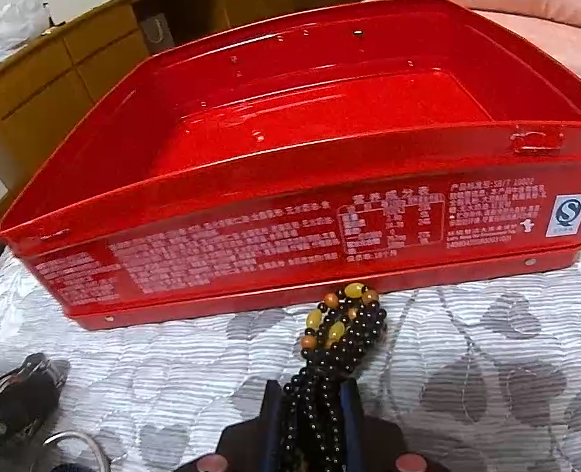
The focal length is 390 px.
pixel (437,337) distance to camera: 12.6 cm
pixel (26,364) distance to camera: 14.6 cm
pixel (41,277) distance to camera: 14.2 cm
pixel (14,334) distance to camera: 18.5 cm
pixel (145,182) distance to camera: 11.2 cm
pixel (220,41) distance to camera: 28.3 cm
